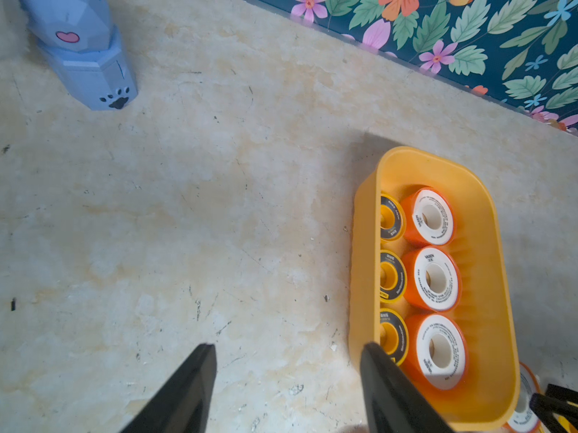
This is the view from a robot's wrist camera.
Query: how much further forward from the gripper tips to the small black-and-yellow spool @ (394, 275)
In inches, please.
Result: Approximately 6.0 inches
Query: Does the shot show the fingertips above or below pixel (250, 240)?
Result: Below
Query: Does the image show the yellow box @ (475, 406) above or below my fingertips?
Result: Below
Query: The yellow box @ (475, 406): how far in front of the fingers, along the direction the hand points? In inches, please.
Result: Approximately 2.5 inches
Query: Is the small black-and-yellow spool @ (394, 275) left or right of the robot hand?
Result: Right
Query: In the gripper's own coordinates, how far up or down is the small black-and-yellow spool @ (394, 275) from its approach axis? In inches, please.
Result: Down 3.5 inches
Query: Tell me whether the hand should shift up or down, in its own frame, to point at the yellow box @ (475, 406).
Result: Down
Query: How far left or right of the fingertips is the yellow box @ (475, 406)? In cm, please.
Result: Right 17.1 centimeters
